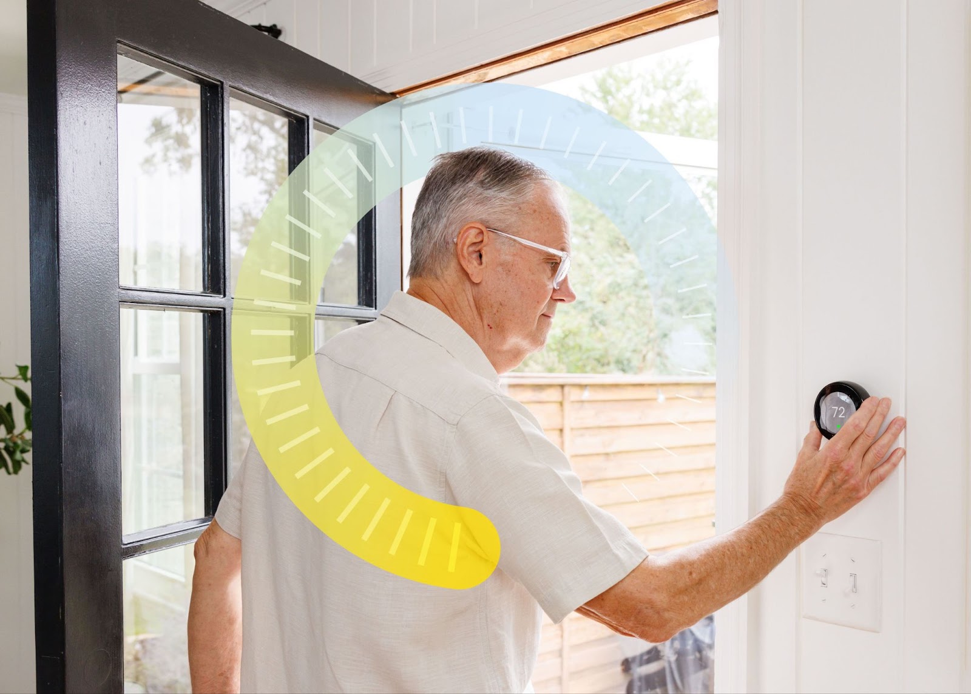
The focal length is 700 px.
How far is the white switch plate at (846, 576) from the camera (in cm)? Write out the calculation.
Edge pixels: (840, 534), (840, 625)
Actual size ≈ 12.9 cm
Size in the image = 625 - 534 = 91 px
Depth = focal length × actual size / size in the image = 700 × 12.9 / 91 = 99.2 cm
